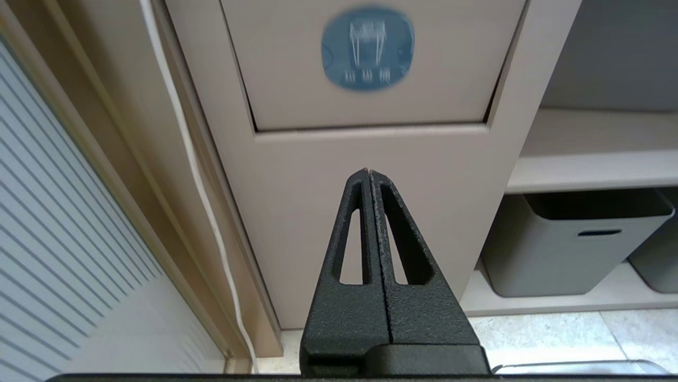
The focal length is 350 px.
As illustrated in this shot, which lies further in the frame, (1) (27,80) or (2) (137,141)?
(2) (137,141)

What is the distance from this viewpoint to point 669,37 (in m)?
0.535

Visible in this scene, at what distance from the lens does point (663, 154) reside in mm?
560

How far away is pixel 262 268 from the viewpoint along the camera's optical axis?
2.156 feet

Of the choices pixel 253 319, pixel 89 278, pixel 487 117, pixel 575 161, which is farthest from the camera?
pixel 253 319

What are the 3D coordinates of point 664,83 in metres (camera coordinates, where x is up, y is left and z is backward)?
(0.196, -0.568, -0.590)

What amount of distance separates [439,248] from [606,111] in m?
0.419

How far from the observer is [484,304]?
0.813 meters

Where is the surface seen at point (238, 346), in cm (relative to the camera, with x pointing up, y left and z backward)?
(-31.1, 20.5, -71.2)

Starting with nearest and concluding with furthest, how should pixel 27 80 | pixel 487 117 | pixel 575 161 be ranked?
pixel 27 80 → pixel 487 117 → pixel 575 161

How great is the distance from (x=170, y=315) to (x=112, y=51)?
1.146ft

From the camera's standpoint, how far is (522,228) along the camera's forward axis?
664mm

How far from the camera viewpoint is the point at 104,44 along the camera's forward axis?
29.8 cm

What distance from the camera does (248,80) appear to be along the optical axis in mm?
392

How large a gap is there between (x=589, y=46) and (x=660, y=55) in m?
0.112

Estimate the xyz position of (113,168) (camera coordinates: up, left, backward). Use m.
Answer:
(0.029, 0.229, -0.350)

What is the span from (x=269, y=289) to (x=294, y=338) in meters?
0.190

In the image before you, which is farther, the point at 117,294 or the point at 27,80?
the point at 117,294

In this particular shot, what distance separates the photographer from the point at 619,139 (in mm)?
590

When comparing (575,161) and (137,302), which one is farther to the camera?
(575,161)

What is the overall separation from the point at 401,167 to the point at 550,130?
13.17 inches

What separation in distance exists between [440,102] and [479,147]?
8.5 cm

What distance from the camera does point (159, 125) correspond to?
1.187ft
